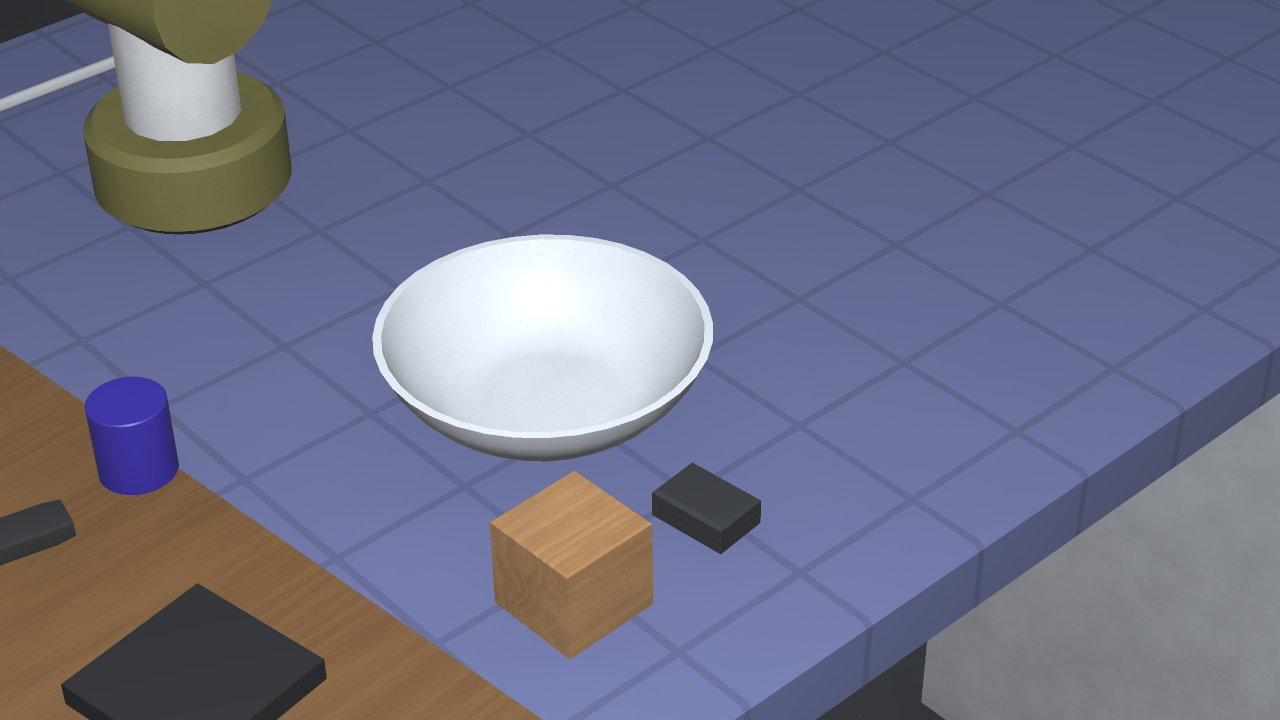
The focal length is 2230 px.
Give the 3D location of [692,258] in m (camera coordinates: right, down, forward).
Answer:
(0.020, -0.039, 0.858)

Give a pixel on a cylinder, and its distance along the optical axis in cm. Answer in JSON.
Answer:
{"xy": [132, 435], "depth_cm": 73.4}

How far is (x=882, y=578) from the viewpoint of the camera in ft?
2.35

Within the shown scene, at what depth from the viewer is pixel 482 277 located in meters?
0.81

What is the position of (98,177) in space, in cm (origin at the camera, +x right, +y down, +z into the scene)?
(-21.2, -7.1, 87.2)

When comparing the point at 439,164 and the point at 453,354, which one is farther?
the point at 439,164

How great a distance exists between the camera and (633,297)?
2.641 ft

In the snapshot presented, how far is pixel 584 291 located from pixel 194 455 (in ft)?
0.50

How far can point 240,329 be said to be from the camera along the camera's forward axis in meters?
0.82

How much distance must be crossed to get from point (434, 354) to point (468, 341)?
0.65 inches

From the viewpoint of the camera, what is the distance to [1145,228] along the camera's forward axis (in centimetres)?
87.2

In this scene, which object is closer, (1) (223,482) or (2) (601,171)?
(1) (223,482)

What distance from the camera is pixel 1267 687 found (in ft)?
5.26

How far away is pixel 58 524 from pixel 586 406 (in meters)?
0.18

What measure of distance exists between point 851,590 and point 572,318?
16.3 centimetres

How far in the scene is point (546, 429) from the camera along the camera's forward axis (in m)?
0.77

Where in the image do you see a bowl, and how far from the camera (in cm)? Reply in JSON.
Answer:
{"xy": [543, 344], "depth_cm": 80.9}

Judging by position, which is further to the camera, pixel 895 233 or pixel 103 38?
pixel 103 38

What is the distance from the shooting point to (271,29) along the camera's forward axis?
100.5 centimetres
